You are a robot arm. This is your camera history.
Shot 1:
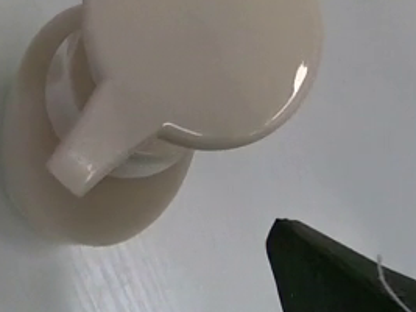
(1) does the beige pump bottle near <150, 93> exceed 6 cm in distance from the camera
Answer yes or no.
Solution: yes
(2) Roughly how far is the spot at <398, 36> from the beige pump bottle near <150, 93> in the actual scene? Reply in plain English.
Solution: I get 30.8 cm.
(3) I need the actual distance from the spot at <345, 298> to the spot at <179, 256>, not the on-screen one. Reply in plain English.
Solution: Estimated: 20.8 cm.
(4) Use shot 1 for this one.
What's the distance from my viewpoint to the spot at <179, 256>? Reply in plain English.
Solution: Approximately 31.6 cm.
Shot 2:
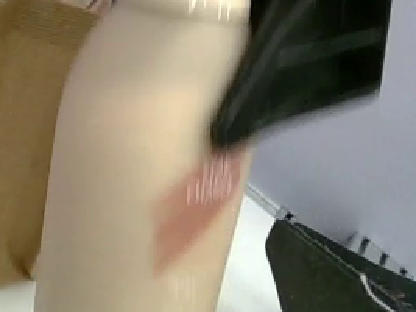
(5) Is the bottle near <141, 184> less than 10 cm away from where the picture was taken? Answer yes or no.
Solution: no
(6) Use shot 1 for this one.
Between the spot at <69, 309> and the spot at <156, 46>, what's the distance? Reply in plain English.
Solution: Somewhere around 21.3 cm.
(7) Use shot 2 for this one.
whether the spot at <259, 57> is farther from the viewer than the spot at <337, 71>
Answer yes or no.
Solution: no
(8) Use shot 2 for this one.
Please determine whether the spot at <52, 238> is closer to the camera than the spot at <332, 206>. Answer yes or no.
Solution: yes
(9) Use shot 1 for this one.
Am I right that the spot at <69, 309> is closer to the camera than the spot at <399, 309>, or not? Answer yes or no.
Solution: no
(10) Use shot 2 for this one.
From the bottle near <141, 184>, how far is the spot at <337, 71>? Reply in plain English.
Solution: Close to 9.1 cm.
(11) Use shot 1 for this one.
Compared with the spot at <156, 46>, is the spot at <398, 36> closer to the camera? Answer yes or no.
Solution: no
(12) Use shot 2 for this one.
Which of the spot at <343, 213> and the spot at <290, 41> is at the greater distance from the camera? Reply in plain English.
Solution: The spot at <343, 213>, by depth.
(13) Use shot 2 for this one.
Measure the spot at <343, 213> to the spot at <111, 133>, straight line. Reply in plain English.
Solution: Looks like 68.2 cm.
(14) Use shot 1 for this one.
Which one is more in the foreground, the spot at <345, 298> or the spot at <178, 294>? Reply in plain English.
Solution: The spot at <345, 298> is the nearer one.
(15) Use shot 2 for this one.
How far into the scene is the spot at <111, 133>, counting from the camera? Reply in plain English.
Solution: It's 19.2 cm away.
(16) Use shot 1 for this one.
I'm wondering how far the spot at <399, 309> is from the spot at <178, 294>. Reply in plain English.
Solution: Somewhere around 22.7 cm.
